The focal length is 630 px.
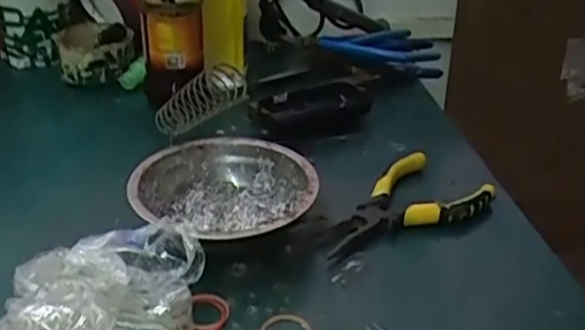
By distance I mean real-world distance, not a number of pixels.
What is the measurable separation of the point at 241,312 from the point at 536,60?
30.9 cm

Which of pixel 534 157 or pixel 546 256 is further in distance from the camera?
pixel 534 157

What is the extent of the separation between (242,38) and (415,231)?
284 mm

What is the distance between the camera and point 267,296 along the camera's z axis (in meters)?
0.389

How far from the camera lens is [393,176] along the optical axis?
467 millimetres

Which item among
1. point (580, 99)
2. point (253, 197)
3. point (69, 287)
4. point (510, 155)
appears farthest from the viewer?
point (510, 155)

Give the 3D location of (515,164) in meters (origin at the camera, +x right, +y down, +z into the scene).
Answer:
(0.278, -0.001, 0.780)

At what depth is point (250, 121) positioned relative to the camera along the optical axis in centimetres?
56.9

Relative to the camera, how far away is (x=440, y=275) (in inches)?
15.94

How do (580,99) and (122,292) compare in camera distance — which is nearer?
(122,292)

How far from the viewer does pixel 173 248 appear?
365mm

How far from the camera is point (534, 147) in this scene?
29.45 inches

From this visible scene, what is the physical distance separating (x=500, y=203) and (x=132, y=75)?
377 mm

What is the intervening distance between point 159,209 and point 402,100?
0.272 metres

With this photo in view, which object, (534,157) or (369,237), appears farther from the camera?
(534,157)

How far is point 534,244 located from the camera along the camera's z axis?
0.415m

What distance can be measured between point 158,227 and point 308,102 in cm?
24.0

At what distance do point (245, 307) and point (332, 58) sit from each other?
34.6cm

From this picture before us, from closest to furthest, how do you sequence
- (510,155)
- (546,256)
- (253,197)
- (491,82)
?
(546,256), (253,197), (491,82), (510,155)

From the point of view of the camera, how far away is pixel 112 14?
716 mm

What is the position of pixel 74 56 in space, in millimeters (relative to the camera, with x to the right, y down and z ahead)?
(-216, -108, 622)

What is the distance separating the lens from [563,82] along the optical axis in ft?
2.087

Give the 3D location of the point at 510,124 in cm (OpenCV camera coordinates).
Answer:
(24.0, -4.4, 69.0)
